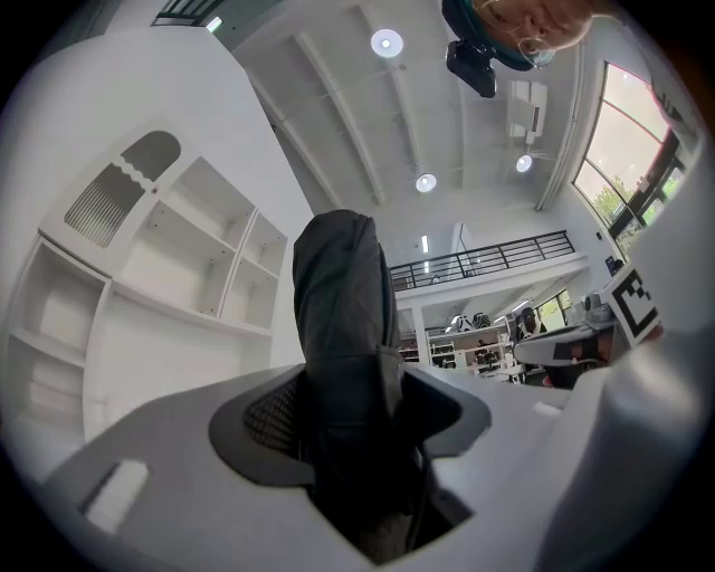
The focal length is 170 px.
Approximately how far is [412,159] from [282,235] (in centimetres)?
523.1

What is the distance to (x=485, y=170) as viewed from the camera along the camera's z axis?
3.988m

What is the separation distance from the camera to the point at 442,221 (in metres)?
5.323

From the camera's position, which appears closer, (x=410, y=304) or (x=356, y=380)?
(x=356, y=380)

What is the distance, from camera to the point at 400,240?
6.209m

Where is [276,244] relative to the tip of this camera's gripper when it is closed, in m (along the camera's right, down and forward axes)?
(-0.502, -0.312, 0.936)

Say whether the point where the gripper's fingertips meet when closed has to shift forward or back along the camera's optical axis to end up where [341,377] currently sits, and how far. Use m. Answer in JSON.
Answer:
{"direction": "back", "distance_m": 0.020}

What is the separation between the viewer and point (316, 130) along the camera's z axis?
346.4cm

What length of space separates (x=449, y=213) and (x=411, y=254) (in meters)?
2.083

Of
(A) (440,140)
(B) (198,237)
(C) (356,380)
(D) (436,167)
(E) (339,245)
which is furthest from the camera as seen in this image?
(D) (436,167)

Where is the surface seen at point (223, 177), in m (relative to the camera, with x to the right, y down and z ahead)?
(-0.602, -0.504, 0.605)

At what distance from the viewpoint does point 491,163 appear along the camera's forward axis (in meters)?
3.757

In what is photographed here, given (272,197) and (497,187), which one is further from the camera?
(497,187)

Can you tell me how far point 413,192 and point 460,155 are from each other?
1911mm

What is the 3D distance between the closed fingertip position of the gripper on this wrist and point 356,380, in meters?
0.022

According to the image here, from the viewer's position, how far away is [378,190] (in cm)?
516.1

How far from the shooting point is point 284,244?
3.320 ft

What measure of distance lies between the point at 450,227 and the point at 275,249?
20.402ft

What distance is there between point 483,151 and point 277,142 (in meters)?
5.759

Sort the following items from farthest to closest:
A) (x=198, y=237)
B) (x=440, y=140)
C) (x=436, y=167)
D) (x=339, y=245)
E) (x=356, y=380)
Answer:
(x=436, y=167), (x=440, y=140), (x=198, y=237), (x=339, y=245), (x=356, y=380)

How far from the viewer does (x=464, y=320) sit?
3.661 meters

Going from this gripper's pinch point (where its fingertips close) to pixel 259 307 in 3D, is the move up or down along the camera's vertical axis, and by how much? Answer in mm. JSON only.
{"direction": "down", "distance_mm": 84}

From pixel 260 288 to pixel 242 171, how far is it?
85.5 cm

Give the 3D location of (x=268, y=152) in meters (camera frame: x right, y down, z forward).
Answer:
(-0.765, -1.216, 1.238)

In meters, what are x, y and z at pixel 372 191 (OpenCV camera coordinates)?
(0.718, -3.086, 5.230)

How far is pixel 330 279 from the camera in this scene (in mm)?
108

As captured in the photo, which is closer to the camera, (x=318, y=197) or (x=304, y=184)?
(x=304, y=184)
